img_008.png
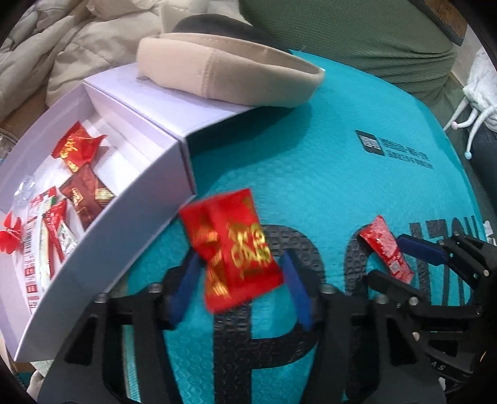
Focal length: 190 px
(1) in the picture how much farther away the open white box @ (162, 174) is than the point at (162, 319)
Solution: 35 mm, approximately.
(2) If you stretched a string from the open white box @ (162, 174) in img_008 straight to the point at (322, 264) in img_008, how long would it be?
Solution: The distance is about 122 mm.
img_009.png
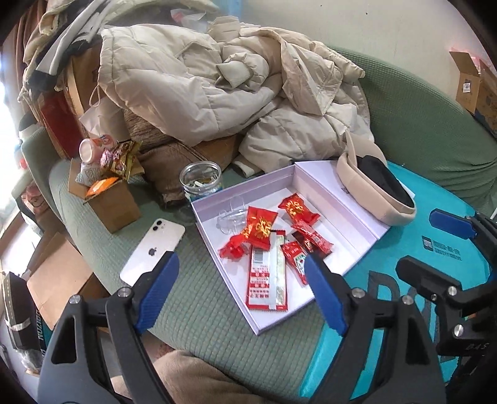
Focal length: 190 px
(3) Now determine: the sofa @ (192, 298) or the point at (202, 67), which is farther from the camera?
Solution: The point at (202, 67) is further.
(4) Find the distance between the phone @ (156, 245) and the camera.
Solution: Roughly 307 mm.
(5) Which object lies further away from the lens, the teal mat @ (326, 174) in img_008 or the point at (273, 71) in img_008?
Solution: The teal mat @ (326, 174) in img_008 is deeper.
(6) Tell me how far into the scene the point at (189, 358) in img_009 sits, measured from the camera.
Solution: That's 183 mm.
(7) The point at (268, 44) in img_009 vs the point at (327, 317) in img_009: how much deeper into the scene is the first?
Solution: Estimated 285 mm.
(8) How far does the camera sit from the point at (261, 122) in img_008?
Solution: That's 186 mm.
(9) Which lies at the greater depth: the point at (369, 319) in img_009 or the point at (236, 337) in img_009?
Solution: The farther one is the point at (236, 337) in img_009.
